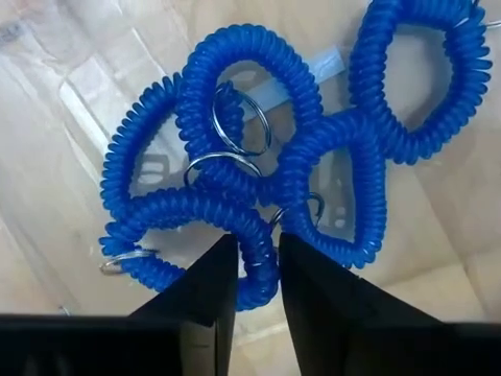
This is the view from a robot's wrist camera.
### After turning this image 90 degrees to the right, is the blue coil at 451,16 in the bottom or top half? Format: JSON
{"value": "bottom"}

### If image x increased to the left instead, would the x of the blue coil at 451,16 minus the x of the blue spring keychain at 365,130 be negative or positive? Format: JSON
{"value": "negative"}

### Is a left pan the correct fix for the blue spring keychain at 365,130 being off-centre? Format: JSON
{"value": "no"}

